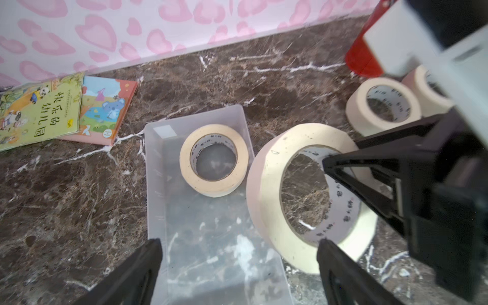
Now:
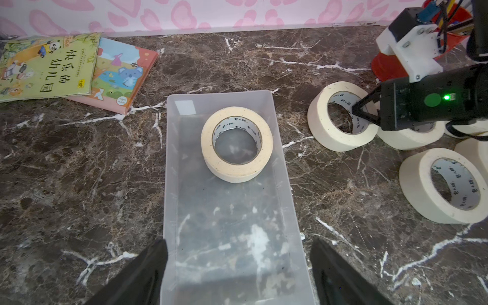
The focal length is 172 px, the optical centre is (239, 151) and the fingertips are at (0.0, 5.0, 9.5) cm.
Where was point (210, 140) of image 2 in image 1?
[188, 161]
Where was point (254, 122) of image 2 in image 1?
[229, 137]
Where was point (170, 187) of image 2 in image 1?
[155, 211]
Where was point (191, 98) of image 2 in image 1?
[168, 123]
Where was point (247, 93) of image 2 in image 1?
[220, 110]
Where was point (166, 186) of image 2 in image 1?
[148, 210]
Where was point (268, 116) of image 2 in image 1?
[242, 129]
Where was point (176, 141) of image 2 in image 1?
[159, 165]
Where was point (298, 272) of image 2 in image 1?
[283, 276]
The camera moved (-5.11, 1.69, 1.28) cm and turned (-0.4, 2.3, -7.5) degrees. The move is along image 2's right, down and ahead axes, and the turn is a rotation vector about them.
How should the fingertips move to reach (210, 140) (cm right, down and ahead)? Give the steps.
Same point in image 1: (188, 161)
Lens distortion: small
With the camera's turn undone = (188, 161) rotated by (0.4, -2.3, 7.5) degrees = (180, 153)
Disparity in x = 180 − 210 = -30 px
Pixels from centre = 180 − 239 = -59 px
Depth = (focal length × move right − pixels from centre × move ahead) ÷ disparity = (172 × (-5.11) − (-59) × 1.28) ÷ (-30) = (-878.92 − (-75.52)) ÷ (-30) = -803.4 ÷ (-30) = 26.8 cm
Right of the camera ≈ -4.5 cm
Down from the camera ≈ -1.5 cm
From the fingertips = (right, down, depth) − fingertips = (-4.5, -1.5, 26.8) − (0.0, 5.0, 9.5) = (-4.5, -6.5, 17.3) cm
If I closed now, would that point be between the fingertips? no
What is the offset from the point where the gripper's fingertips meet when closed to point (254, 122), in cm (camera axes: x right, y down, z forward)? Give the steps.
Same point in image 1: (229, 137)
Lens distortion: small
With the camera's turn undone = (229, 137) rotated by (0.4, -2.3, 7.5) degrees = (224, 134)
Disparity in x = 224 − 254 = -30 px
Pixels from centre = 224 − 239 = -15 px
Depth = (focal length × move right − pixels from centre × move ahead) ÷ disparity = (172 × (-5.11) − (-15) × 1.28) ÷ (-30) = (-878.92 − (-19.2)) ÷ (-30) = -859.72 ÷ (-30) = 28.7 cm
Right of the camera ≈ 2.5 cm
Down from the camera ≈ -4.5 cm
From the fingertips = (right, down, depth) − fingertips = (2.5, -4.5, 28.7) − (0.0, 5.0, 9.5) = (2.5, -9.5, 19.2) cm
If I closed now, would that point be between the fingertips? no
